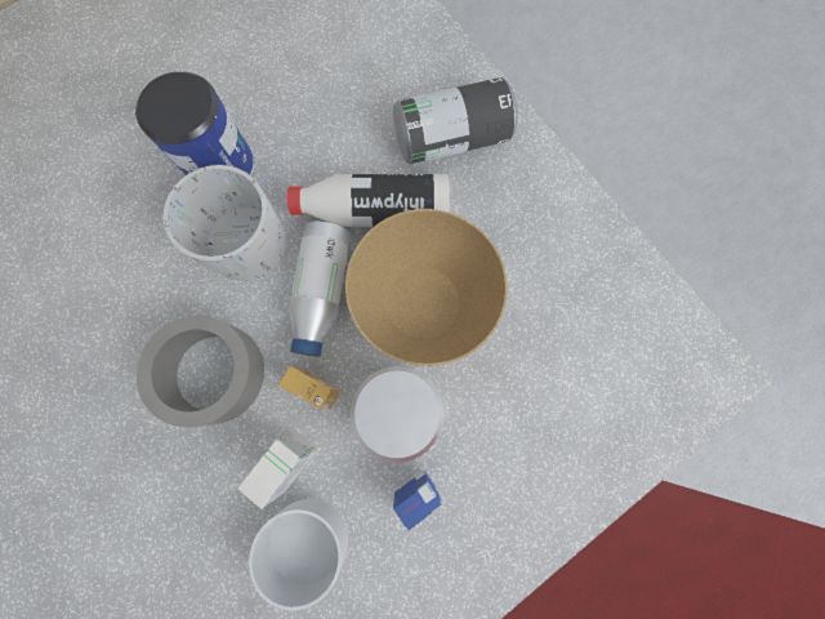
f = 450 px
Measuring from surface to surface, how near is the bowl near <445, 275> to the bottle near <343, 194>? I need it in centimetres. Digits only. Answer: 1.5
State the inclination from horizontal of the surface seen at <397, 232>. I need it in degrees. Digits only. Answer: 72
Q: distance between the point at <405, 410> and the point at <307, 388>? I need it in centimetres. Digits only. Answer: 10.4
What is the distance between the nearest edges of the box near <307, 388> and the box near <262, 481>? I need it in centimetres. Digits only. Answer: 3.7
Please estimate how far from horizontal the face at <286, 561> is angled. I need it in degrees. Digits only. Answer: 0
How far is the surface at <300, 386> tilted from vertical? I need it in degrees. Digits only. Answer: 90
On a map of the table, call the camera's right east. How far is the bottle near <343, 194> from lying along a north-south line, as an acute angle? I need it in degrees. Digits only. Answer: 85
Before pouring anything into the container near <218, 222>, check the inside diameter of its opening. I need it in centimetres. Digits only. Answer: 8.6
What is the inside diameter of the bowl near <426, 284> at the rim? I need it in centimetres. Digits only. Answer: 14.2
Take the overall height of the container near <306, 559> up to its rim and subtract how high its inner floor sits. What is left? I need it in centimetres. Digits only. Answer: 4.7
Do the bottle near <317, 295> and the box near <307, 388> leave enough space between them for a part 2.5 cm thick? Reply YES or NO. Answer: NO
